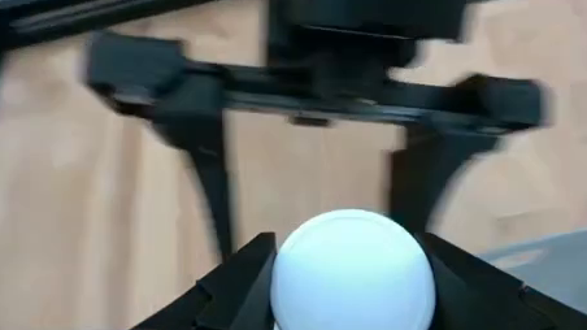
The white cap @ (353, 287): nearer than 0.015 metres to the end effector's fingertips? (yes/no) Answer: no
